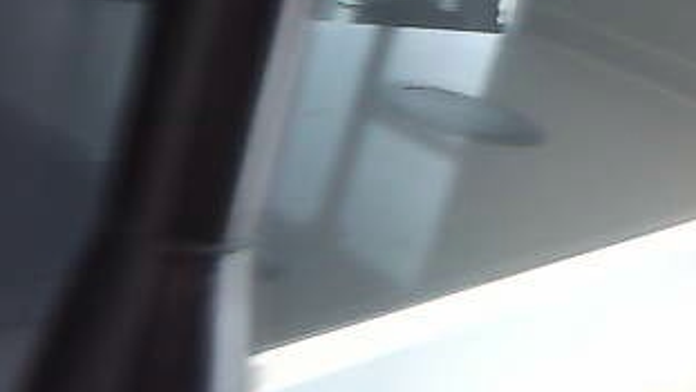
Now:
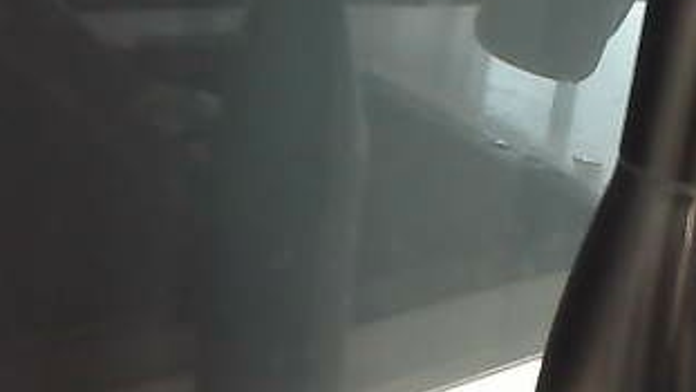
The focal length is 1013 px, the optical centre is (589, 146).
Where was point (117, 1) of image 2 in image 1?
out of view
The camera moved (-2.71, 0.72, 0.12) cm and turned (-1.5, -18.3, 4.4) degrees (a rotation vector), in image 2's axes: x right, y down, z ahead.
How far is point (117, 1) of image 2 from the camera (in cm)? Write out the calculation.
Same point in image 1: out of view, so can't triangulate
Depth by eye ≈ 19.0 cm
